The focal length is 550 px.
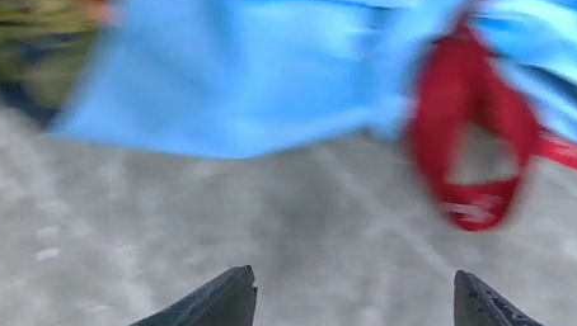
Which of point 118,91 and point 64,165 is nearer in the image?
point 118,91

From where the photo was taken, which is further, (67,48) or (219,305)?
(67,48)

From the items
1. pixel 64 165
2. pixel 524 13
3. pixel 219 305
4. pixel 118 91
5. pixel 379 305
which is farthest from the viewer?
pixel 64 165

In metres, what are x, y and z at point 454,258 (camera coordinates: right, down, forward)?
(0.083, 0.047, 0.262)

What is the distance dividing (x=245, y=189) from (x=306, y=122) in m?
0.06

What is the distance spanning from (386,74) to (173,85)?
0.09 m

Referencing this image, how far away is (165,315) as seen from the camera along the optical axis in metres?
0.11

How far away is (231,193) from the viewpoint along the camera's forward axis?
27.6cm

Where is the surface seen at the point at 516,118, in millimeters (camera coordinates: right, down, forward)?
(101, -20, 233)

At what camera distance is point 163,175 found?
0.921 ft

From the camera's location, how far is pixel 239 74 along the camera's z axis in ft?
0.79

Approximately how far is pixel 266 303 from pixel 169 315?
160 millimetres

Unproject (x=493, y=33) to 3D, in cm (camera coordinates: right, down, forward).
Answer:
(9.1, -5.7, 23.7)

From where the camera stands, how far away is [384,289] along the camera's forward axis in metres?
0.26

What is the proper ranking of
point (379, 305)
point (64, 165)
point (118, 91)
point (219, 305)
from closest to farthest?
1. point (219, 305)
2. point (118, 91)
3. point (379, 305)
4. point (64, 165)

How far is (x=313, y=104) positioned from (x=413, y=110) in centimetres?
4.3

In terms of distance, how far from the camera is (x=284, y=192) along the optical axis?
10.83 inches

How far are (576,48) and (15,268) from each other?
0.910 feet

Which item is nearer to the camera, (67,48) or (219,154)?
(219,154)

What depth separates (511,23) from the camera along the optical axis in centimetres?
23.6

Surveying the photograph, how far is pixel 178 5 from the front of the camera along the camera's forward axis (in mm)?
225

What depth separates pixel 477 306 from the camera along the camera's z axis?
4.18 inches

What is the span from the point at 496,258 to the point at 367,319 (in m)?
0.07
